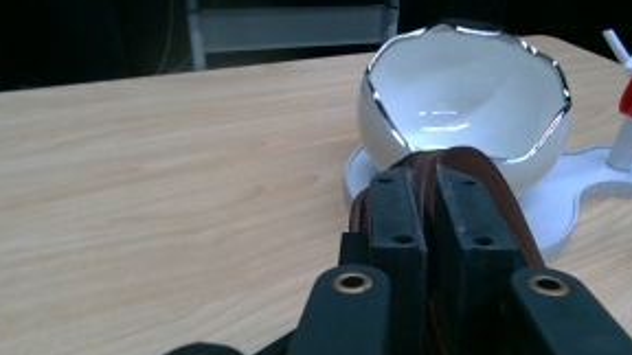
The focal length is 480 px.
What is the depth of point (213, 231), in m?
0.304
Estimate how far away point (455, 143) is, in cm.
34.6
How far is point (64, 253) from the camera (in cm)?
27.7
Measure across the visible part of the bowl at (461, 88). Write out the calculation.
True size ≈ 12.8 cm
Opposite edges: (360, 87), (570, 121)
Size in the image = sqrt((570 - 360)^2 + (121 - 87)^2) = 213 px
